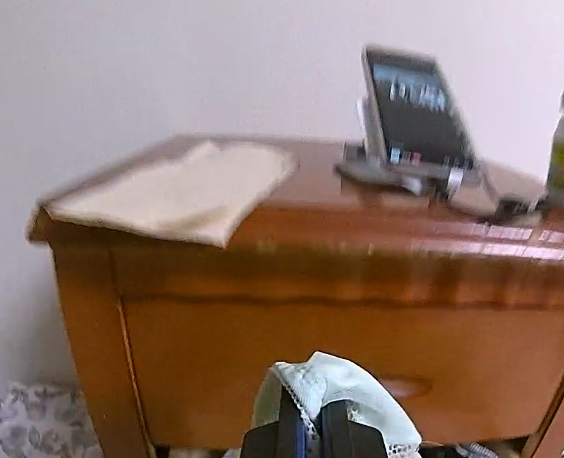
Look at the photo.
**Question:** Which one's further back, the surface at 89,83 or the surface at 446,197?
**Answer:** surface at 89,83

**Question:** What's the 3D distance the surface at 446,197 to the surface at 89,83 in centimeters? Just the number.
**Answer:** 56.3

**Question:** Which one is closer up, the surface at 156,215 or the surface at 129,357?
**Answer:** surface at 156,215

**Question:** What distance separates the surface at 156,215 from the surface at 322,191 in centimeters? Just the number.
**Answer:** 10.8

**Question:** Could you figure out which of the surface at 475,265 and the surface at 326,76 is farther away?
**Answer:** surface at 326,76

